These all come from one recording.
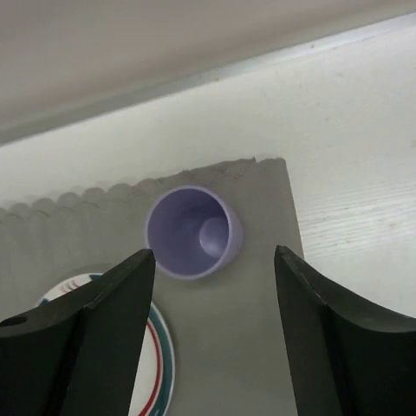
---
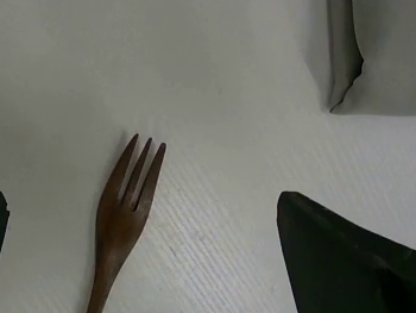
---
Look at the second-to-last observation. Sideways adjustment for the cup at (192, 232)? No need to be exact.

Left 3 centimetres.

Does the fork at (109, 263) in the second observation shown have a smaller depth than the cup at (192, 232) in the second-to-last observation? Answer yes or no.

Yes.

